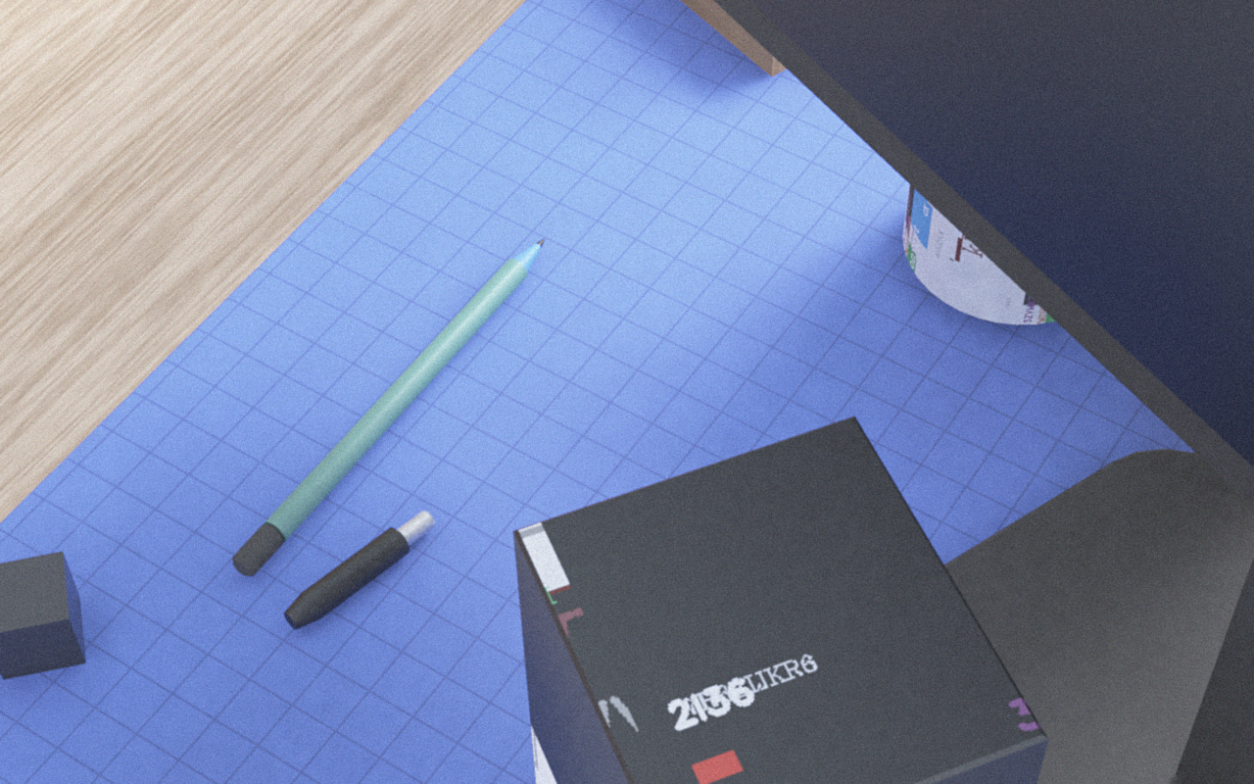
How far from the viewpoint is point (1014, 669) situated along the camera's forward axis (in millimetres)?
578

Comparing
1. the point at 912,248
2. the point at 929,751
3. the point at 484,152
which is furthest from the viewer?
the point at 484,152

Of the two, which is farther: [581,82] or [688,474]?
[581,82]

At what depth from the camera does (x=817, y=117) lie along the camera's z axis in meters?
0.719

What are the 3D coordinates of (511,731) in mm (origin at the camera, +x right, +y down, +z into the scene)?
(-30, 88, 580)

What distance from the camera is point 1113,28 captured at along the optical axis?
424 millimetres

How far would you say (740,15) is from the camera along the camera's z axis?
0.548 metres

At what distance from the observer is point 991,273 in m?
0.642

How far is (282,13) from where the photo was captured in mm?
1192

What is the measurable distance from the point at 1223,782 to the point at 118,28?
0.715m

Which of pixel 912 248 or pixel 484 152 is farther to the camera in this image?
pixel 484 152

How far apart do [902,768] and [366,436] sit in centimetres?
30.4

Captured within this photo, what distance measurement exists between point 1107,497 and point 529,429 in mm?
162

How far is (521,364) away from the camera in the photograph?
2.155 ft

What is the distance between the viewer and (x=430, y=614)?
0.603 m

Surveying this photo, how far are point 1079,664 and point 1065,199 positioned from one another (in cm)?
16.1

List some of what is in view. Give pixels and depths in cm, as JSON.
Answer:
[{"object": "plug", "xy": [357, 571], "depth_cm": 60.2}]

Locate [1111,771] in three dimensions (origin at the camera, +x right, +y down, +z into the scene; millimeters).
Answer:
(121, 94, 560)
